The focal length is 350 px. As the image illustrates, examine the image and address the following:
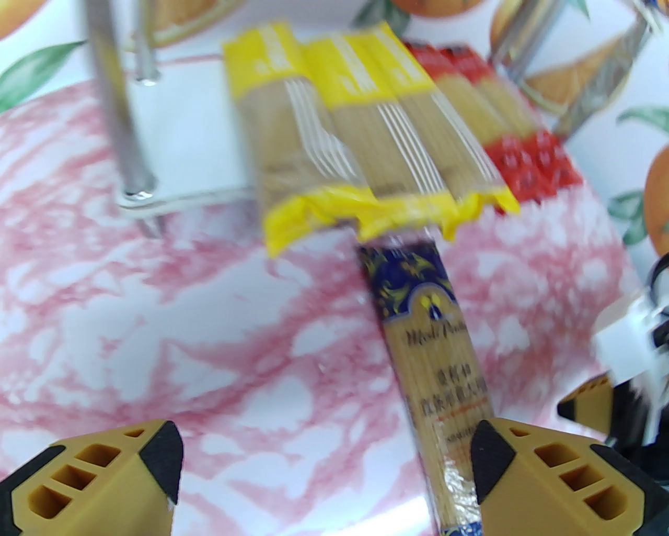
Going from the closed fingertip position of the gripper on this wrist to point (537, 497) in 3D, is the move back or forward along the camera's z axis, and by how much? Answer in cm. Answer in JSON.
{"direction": "back", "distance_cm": 3.9}

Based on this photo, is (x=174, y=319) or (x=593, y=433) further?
(x=593, y=433)

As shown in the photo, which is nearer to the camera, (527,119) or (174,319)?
(174,319)

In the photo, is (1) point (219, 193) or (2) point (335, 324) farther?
(2) point (335, 324)

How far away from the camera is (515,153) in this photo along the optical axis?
295 millimetres

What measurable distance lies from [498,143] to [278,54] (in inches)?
9.17

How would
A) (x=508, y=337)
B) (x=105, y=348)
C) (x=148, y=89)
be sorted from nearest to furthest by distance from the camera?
(x=105, y=348) → (x=148, y=89) → (x=508, y=337)

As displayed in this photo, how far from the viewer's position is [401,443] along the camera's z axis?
260 mm

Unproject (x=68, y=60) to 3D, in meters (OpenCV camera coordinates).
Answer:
(-0.393, -0.322, 0.342)

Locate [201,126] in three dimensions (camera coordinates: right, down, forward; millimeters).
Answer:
(-108, -126, 276)

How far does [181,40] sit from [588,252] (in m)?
0.71

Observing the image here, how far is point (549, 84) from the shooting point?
1.897 feet

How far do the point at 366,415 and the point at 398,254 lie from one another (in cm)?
13.9

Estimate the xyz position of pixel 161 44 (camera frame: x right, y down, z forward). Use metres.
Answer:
(-0.248, -0.344, 0.404)

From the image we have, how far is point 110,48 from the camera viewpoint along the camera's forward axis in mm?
126

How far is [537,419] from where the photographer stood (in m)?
0.29

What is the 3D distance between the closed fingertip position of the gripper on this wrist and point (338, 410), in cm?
18.3

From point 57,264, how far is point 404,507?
37.5 centimetres

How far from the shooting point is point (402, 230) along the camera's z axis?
254 mm

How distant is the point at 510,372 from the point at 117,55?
410 mm

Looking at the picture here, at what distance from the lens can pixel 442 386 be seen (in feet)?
0.86

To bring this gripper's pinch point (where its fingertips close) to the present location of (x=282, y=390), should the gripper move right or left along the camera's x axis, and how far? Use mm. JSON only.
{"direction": "left", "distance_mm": 27}

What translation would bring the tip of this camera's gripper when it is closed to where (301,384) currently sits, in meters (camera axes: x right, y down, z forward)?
(-0.013, 0.043, 0.174)

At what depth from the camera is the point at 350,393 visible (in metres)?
0.27

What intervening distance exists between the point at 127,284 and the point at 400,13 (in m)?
0.59

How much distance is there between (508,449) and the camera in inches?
2.76

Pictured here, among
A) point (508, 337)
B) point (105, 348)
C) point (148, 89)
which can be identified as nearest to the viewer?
point (105, 348)
